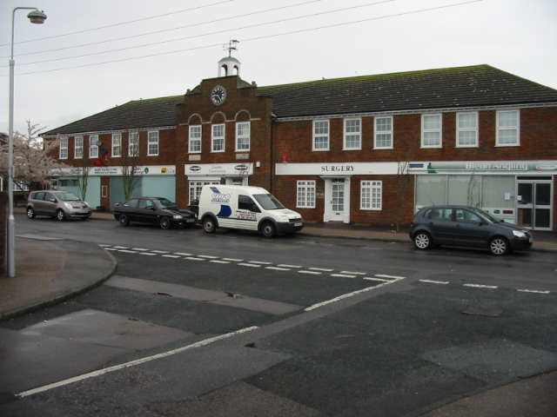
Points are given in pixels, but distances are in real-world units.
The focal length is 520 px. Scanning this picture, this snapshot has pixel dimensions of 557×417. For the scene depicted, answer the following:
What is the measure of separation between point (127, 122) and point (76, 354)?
3299cm

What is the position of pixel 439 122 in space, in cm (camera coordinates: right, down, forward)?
(812, -431, 2606)

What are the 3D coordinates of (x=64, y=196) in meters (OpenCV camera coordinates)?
(-12.41, -0.68, 30.09)

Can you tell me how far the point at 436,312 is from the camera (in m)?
8.77

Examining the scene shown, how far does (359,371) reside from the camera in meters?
5.84

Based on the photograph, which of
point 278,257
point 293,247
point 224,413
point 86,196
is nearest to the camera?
point 224,413

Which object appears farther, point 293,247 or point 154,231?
point 154,231

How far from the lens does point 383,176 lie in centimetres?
2722

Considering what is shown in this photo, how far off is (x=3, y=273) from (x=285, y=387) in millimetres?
7922

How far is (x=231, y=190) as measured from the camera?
23047 millimetres

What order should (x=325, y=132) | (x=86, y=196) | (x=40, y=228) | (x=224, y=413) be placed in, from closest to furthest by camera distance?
1. (x=224, y=413)
2. (x=40, y=228)
3. (x=325, y=132)
4. (x=86, y=196)

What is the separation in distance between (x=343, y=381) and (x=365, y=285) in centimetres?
584

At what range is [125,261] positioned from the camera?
14.5 m

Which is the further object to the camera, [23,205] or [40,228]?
[23,205]

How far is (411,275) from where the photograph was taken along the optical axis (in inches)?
492

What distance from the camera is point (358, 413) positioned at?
15.6ft

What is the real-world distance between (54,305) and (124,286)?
198 centimetres

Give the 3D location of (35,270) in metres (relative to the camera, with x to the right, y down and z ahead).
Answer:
(-5.47, 1.40, 11.66)

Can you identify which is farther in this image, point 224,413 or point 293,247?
point 293,247

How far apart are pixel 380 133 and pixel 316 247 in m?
11.1

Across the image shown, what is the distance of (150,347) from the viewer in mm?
6738

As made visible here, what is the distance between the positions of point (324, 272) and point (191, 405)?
27.0ft

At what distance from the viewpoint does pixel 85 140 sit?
39.3 meters
